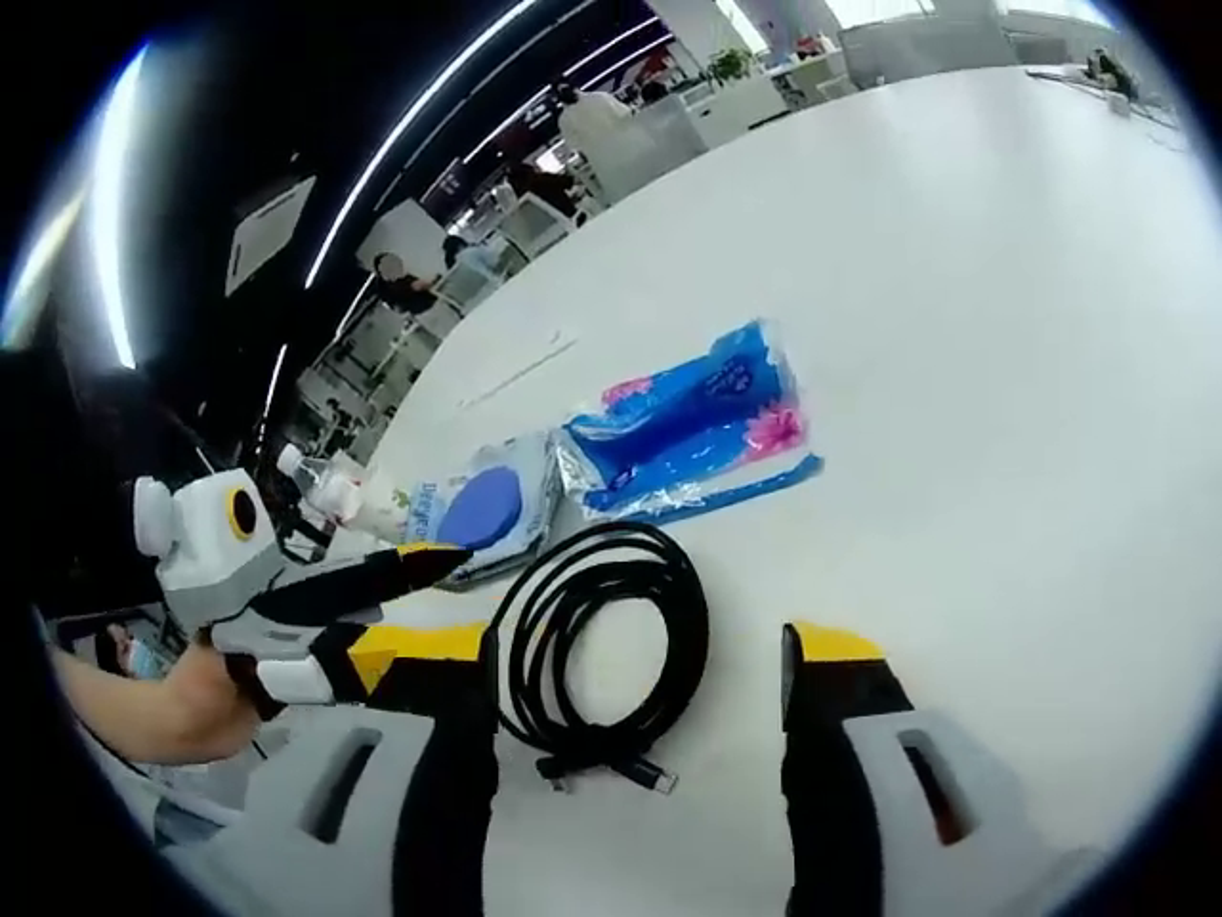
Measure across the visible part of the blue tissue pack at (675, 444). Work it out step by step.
Real size ~ 13.5 cm
Endpoints: (568, 490), (796, 393)
Size in pixels = sqrt((796 - 568)**2 + (490 - 393)**2) = 248 px
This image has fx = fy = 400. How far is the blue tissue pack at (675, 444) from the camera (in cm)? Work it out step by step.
Distance = focal length * real size / size in pixels = 400 * 13.5 / 248 = 21.8 cm
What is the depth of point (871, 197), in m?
0.25
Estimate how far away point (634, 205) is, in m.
0.70
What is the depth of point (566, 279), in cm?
60.9
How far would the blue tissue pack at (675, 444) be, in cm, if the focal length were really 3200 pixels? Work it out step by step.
Distance = focal length * real size / size in pixels = 3200 * 13.5 / 248 = 174.2 cm
